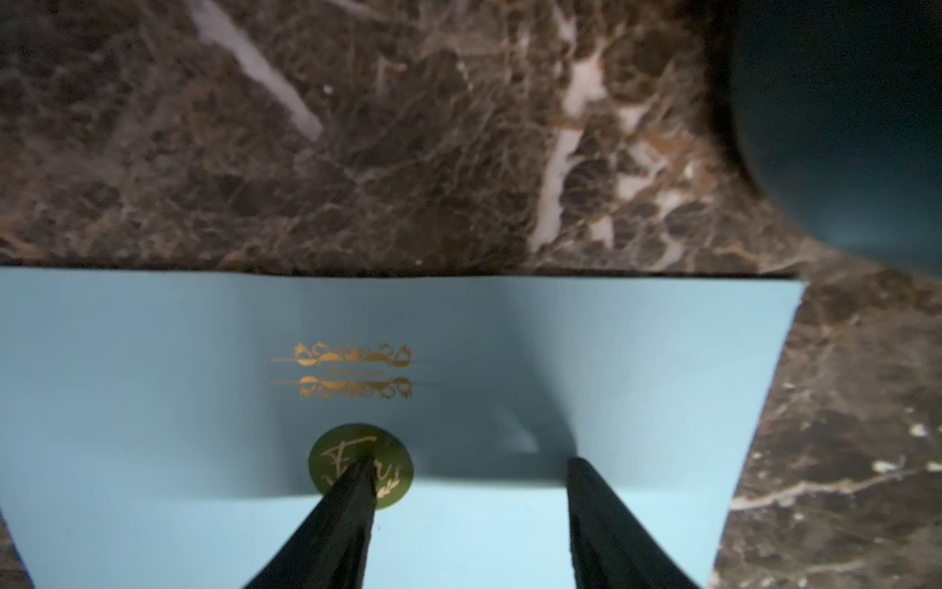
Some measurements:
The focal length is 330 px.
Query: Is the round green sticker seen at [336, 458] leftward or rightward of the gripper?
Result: Left.
